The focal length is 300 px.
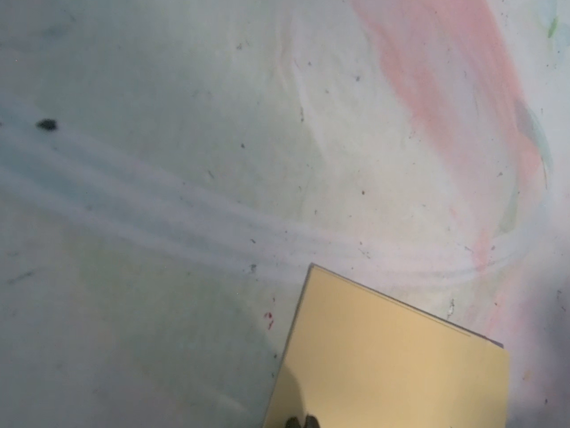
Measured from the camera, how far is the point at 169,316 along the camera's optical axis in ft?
0.257

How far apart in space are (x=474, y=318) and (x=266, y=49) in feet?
0.465

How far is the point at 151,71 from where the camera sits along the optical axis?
8.3cm

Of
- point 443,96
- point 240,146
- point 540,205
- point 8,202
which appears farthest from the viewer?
point 540,205

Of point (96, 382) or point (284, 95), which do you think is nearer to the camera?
point (96, 382)

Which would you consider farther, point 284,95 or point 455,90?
point 455,90

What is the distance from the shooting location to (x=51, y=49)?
0.243ft

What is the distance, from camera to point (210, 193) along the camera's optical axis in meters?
0.086

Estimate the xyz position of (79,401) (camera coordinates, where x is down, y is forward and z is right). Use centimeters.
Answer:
(4.2, 6.8, -4.9)

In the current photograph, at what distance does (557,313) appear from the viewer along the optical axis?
0.175 meters

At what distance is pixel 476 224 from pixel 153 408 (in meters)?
0.150

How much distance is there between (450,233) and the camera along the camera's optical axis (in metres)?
0.131

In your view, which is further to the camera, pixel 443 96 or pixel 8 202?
pixel 443 96

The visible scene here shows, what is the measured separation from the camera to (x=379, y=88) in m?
0.117

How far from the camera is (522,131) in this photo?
0.531 ft

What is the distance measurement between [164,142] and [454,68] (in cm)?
12.7

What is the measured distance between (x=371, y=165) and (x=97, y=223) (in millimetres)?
88

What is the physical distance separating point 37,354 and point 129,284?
0.89 inches

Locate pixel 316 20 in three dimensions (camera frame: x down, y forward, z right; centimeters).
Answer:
(-5.8, 10.6, 1.1)

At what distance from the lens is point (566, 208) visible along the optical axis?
0.602 ft

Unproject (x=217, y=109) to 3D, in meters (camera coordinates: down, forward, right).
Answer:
(-0.026, 0.089, -0.019)

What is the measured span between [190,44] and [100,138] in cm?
3.3

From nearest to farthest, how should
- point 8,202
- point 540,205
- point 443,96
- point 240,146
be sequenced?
point 8,202, point 240,146, point 443,96, point 540,205
